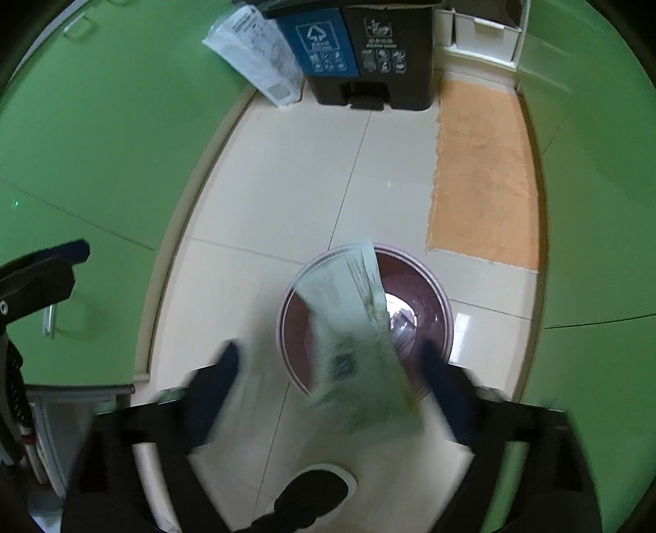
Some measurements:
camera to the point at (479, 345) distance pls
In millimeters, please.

It's roughly 420 millimeters from the lens.

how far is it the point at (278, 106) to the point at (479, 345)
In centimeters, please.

Close to 89.9 centimeters.

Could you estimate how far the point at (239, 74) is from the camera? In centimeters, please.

62.7 centimeters.

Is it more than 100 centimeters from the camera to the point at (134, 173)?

No

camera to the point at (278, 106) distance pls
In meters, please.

Depth: 0.699 meters.

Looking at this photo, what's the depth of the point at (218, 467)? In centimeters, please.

Around 50.3 centimeters.

